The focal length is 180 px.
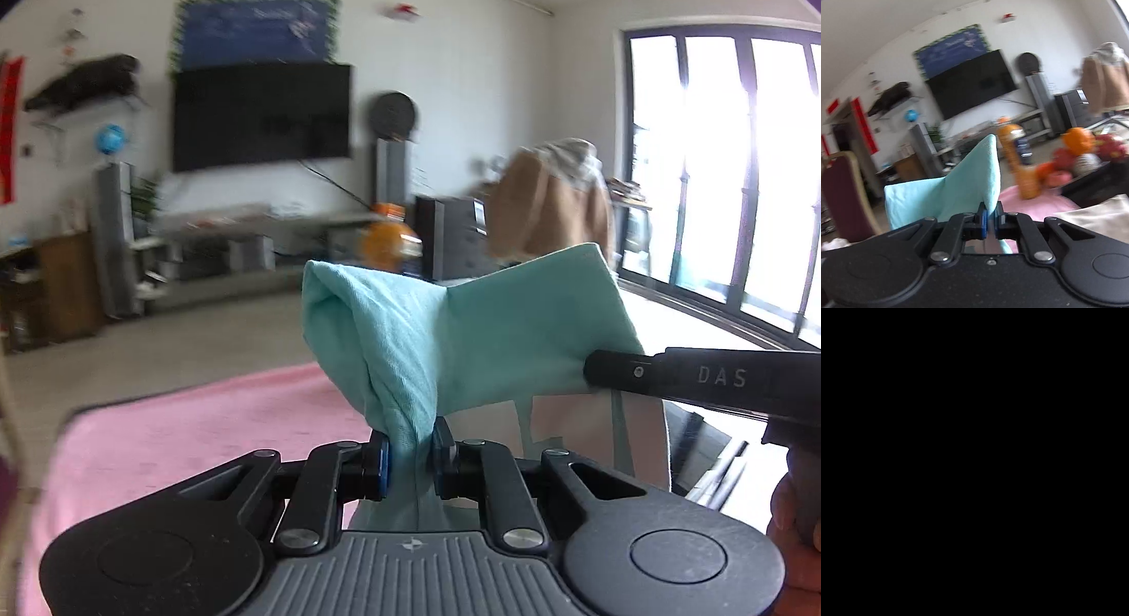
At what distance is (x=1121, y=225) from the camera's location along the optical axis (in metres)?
0.240

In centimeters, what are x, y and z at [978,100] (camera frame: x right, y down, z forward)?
(4.0, -78.6, 248.7)

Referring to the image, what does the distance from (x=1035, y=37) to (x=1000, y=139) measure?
2.611 metres

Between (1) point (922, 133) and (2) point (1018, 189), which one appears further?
(1) point (922, 133)

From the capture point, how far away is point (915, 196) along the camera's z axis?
0.596 feet

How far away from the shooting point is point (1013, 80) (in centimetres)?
238.0

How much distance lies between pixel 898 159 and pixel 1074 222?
284.3cm

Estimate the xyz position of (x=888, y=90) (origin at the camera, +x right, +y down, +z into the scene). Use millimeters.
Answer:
(-1366, -987, 2371)

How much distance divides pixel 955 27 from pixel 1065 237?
10.053 feet

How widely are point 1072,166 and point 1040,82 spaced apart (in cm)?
209.9

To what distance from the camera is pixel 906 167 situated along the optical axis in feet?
7.987

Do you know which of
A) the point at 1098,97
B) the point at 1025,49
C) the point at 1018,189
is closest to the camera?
the point at 1018,189

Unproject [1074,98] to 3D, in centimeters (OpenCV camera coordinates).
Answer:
(132.1, -76.9, 201.2)

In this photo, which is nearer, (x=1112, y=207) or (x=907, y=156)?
(x=1112, y=207)

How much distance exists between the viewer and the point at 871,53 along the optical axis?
7.853ft

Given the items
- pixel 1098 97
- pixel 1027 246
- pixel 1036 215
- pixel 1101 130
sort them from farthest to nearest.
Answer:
pixel 1101 130, pixel 1098 97, pixel 1036 215, pixel 1027 246

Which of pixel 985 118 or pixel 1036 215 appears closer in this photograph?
pixel 1036 215

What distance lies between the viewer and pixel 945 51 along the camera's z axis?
7.802 feet

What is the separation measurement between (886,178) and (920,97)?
1380 millimetres

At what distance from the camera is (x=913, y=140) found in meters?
2.519

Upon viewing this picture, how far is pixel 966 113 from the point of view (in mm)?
2581

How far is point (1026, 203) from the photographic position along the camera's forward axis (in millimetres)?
574

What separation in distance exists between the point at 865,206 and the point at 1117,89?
1.964 meters
